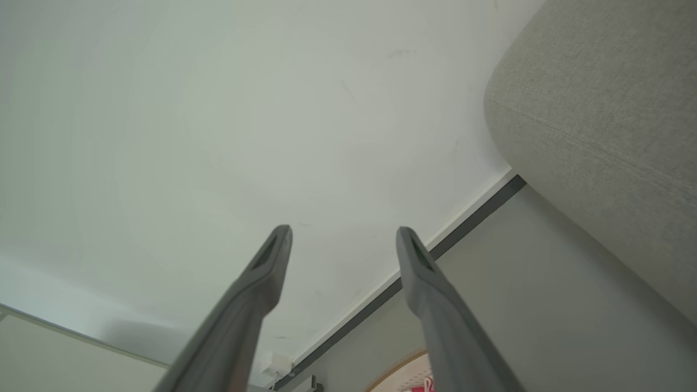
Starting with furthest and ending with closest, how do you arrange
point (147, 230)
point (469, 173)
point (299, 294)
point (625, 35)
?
point (299, 294) > point (147, 230) > point (469, 173) > point (625, 35)

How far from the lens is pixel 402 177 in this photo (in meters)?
0.614

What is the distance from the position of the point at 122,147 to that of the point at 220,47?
310 mm

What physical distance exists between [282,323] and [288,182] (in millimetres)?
541

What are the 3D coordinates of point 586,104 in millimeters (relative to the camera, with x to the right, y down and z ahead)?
(211, -98, 222)

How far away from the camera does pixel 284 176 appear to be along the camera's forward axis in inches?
23.78

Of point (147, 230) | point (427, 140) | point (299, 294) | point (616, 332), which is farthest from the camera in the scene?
point (299, 294)

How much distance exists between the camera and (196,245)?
2.314 feet

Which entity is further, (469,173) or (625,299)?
(469,173)

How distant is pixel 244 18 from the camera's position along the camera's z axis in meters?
0.438

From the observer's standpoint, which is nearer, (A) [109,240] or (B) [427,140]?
(B) [427,140]

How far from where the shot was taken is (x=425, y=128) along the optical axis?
1.816 feet

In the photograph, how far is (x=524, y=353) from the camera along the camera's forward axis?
0.463m

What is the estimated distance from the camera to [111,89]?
487mm

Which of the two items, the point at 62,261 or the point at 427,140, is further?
the point at 62,261

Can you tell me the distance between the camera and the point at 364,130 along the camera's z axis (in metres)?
0.552

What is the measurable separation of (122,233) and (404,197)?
0.731 metres

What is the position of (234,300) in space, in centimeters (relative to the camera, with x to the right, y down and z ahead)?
(-3.1, 2.3, 7.2)

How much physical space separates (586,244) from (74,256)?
4.002ft

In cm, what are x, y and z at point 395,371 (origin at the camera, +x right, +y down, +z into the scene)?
(9.4, 30.5, 51.2)

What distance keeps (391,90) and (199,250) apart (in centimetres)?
62.6

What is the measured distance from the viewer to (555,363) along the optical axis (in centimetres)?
41.7

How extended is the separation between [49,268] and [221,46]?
0.834m
